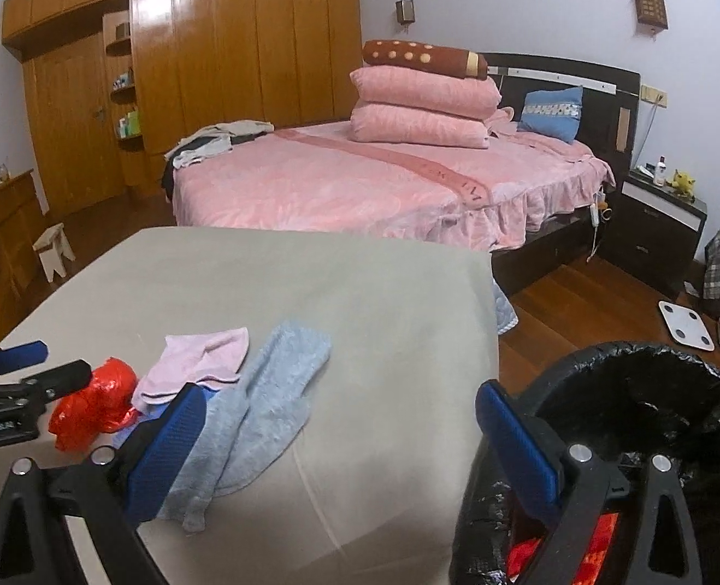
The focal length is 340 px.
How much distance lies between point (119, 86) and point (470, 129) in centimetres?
298.6

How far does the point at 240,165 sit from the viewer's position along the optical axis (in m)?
1.072

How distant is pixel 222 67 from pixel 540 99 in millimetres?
2631

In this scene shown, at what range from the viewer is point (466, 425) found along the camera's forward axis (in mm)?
208

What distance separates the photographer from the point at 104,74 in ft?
6.462

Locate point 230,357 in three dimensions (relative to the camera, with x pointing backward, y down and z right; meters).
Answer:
(-0.256, 0.053, -0.105)

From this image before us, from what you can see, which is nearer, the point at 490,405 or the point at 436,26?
the point at 490,405

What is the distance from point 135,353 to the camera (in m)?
0.264

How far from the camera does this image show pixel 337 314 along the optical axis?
31.4 centimetres

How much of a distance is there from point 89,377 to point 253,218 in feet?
1.782

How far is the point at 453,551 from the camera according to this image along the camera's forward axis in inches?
5.22

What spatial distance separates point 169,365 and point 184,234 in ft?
1.146

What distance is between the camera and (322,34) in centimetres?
267.0

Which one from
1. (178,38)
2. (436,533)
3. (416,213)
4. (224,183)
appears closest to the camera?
(436,533)

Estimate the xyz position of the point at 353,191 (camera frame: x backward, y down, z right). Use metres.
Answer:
(-0.784, -0.241, -0.014)

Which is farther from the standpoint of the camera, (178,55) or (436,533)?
(178,55)

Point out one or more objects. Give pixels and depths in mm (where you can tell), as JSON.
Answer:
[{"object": "wooden wardrobe", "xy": [209, 52], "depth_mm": 2221}, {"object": "red bag", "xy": [92, 402], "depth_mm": 176}, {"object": "black-lined trash bin", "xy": [667, 407]}, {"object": "pink bed", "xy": [367, 183], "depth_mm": 834}, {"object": "nightstand", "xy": [662, 216]}, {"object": "scale", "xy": [684, 325]}]

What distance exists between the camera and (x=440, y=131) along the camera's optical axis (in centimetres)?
122.5
